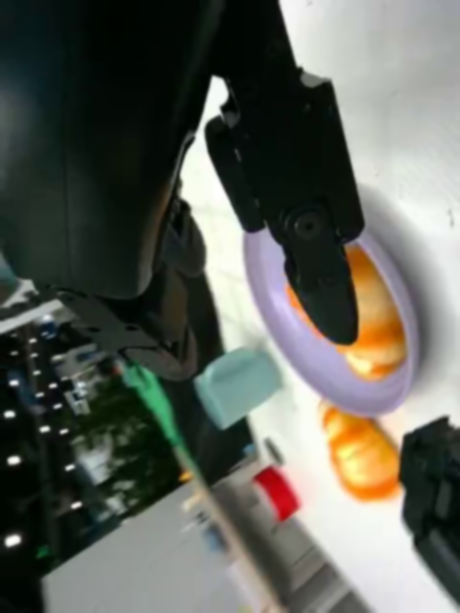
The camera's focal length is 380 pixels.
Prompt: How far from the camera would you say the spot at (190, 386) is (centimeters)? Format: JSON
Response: {"result_cm": 100}

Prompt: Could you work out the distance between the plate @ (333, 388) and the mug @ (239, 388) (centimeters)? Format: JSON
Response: {"result_cm": 15}

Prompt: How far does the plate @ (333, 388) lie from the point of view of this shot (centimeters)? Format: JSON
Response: {"result_cm": 35}

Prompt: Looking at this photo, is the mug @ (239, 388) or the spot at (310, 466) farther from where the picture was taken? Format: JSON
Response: {"result": "spot at (310, 466)"}

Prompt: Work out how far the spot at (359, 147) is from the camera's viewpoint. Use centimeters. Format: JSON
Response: {"result_cm": 23}

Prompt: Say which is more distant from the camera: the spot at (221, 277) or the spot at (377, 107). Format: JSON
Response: {"result": "spot at (221, 277)"}

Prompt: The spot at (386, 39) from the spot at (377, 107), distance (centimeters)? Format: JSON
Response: {"result_cm": 3}

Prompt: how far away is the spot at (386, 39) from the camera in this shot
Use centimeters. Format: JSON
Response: {"result_cm": 18}

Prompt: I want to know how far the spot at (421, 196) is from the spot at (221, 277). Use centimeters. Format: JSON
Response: {"result_cm": 34}

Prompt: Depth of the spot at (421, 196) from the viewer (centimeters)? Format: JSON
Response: {"result_cm": 20}

